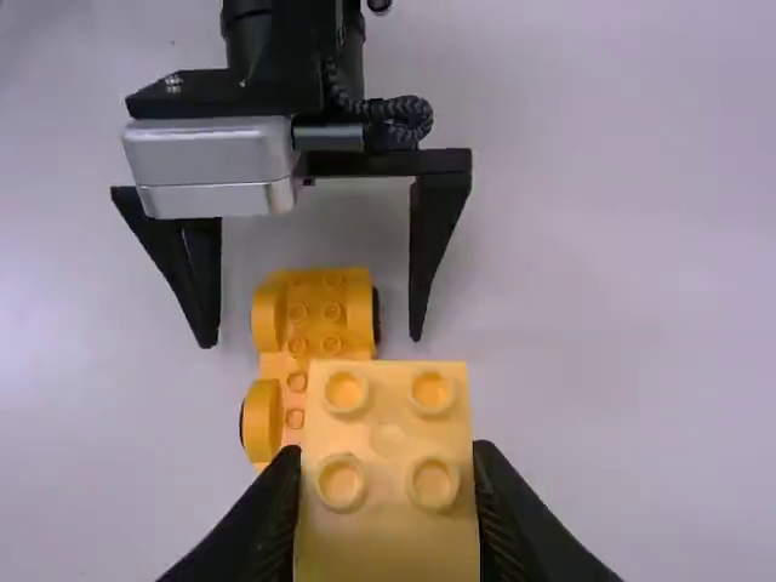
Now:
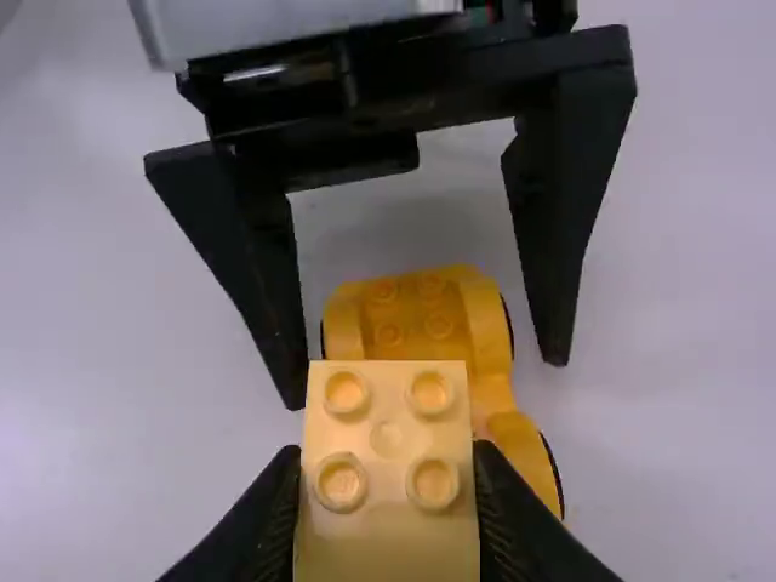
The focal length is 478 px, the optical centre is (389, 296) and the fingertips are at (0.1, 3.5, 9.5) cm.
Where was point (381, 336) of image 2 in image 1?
[291, 315]
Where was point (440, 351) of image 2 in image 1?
[332, 328]
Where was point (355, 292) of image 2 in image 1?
[277, 281]
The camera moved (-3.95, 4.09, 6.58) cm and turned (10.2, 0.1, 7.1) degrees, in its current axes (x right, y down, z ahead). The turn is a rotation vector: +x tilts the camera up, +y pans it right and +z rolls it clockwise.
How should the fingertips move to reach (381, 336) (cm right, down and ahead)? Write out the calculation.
Match in image 1: (291, 315)
Lens distortion: small
Without the rotation = (291, 315) rotated by (-10.2, -0.1, -7.1) degrees = (296, 414)
Shift in x = 296 - 381 = -85 px
Pixels from centre = 296 - 389 = -93 px
Depth = (focal length * move right - pixels from centre * move ahead) / shift = (478 * (-3.95) - (-93) * 6.58) / (-85) = (-1888.1 - (-611.94)) / (-85) = -1276.16 / (-85) = 15.0 cm
Right of the camera = (x - centre x) * depth / focal length = (381 - 389) * 15.0 / 478 = -0.3 cm
Down from the camera = (y - centre y) * depth / focal length = (336 - 296) * 15.0 / 478 = 1.3 cm
Offset = (right, down, depth) - fingertips = (-0.3, 1.3, 15.0) - (0.1, 3.5, 9.5) = (-0.4, -2.2, 5.5) cm
Between the fingers? no
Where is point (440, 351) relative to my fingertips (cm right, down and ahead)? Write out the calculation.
Match in image 1: (332, 328)
Lens distortion: small
Without the rotation = (332, 328) rotated by (-10.2, -0.1, -7.1) degrees = (339, 422)
Shift in x = 339 - 440 = -101 px
Pixels from centre = 339 - 389 = -50 px
Depth = (focal length * move right - pixels from centre * move ahead) / shift = (478 * (-3.95) - (-50) * 6.58) / (-101) = (-1888.1 - (-329)) / (-101) = -1559.1 / (-101) = 15.4 cm
Right of the camera = (x - centre x) * depth / focal length = (440 - 389) * 15.4 / 478 = 1.6 cm
Down from the camera = (y - centre y) * depth / focal length = (351 - 296) * 15.4 / 478 = 1.8 cm
Offset = (right, down, depth) - fingertips = (1.6, 1.8, 15.4) - (0.1, 3.5, 9.5) = (1.5, -1.7, 5.9) cm
Between the fingers? no
